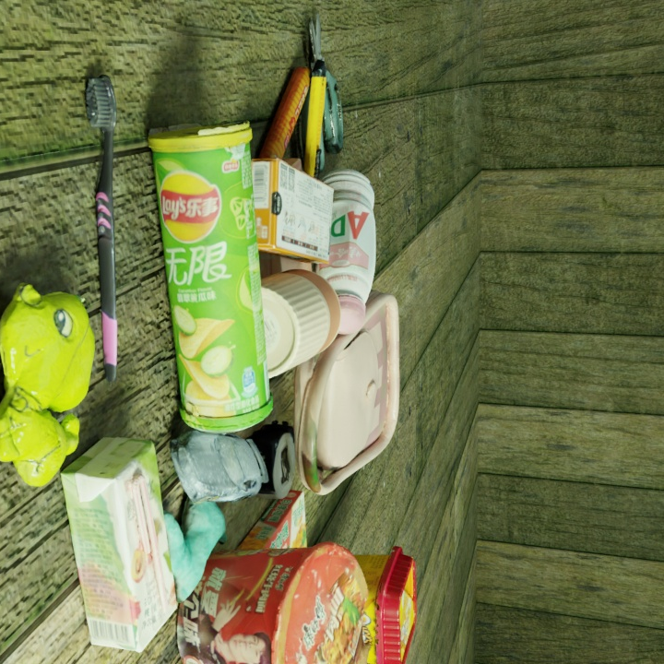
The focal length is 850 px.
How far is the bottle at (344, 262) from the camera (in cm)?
88.4
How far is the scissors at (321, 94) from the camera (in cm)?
91.7
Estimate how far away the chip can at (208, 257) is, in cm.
60.9
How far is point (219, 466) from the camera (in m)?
0.643
